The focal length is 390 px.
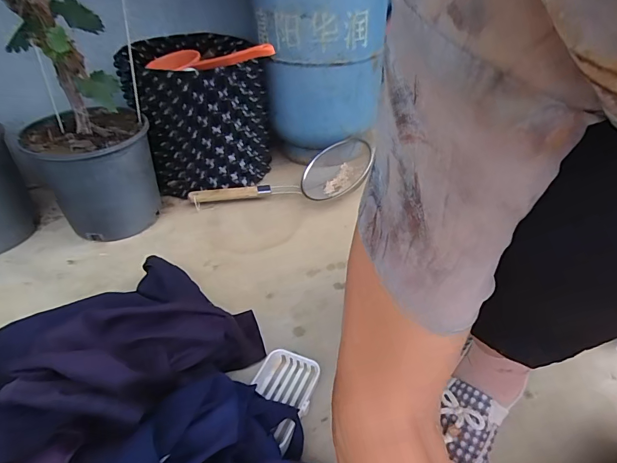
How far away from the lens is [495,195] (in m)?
0.141

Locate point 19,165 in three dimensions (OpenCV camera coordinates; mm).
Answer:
(-602, -138, 847)

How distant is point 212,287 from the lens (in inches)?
28.59

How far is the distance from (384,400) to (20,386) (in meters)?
0.422

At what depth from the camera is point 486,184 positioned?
142 millimetres

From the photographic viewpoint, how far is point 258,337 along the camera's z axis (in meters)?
0.611

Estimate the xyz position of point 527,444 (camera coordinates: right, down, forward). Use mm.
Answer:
(282, 273, 484)

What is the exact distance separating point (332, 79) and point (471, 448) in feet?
2.518

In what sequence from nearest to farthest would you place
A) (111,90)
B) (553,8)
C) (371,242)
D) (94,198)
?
(553,8) → (371,242) → (111,90) → (94,198)

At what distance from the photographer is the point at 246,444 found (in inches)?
17.17

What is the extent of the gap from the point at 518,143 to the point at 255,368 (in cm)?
53.1

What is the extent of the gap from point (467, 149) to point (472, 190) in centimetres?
1.6

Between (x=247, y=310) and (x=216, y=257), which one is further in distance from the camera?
(x=216, y=257)

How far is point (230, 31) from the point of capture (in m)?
1.074

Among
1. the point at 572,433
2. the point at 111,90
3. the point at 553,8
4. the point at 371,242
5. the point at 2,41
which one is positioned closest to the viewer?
the point at 553,8

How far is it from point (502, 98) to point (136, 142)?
0.761 meters

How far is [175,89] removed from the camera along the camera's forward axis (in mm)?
793

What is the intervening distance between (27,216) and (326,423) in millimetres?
775

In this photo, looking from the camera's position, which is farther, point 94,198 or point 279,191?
point 279,191

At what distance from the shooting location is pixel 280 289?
712 millimetres

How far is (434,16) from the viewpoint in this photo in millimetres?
133

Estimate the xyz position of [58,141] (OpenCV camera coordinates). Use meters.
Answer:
(-0.477, -0.172, 0.773)

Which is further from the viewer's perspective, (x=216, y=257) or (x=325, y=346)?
(x=216, y=257)
